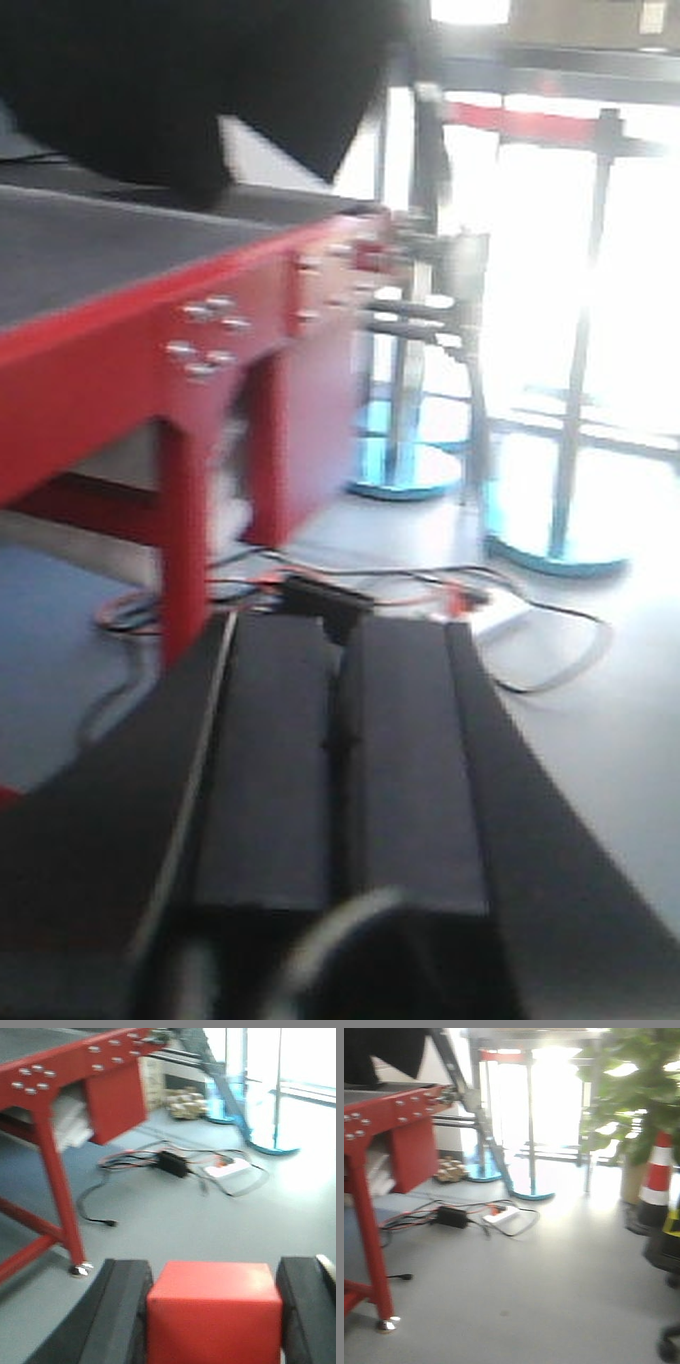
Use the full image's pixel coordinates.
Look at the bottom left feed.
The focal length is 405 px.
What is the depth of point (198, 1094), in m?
2.695
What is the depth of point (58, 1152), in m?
1.227
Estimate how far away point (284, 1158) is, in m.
2.150
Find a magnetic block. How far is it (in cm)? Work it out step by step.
Position in the image: (215, 1323)
Edge pixels: (147, 1322), (281, 1322)
Size in pixels = 281 - 147 = 134 px
Physical size: about 3.0 cm
Distance = focal length * physical size / size in pixels = 405 * 3.0 / 134 = 9.1 cm
